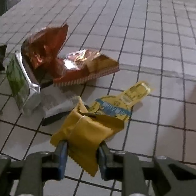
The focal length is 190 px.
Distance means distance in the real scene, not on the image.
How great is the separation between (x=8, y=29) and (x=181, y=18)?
461mm

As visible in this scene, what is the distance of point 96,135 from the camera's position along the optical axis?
13.3cm

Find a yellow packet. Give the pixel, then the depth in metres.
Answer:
(86, 133), 0.135 metres

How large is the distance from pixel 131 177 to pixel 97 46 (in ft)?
1.032

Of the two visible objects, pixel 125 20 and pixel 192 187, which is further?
pixel 125 20

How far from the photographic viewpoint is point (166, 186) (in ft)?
0.220

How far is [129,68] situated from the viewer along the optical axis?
1.025 feet

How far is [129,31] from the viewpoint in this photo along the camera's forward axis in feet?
1.273

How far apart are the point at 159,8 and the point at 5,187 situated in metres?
0.531

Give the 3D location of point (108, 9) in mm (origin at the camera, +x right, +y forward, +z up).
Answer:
(31, 463, 233)

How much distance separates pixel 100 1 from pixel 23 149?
457 millimetres

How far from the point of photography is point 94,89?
0.288 metres

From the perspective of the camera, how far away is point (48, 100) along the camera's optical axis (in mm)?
254

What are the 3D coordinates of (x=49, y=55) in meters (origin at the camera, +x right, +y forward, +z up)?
(-0.084, 0.319, 0.075)

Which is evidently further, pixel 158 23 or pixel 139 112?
pixel 158 23

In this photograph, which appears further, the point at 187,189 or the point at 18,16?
the point at 18,16

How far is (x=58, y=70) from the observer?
0.257m

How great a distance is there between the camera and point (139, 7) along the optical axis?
46.3cm
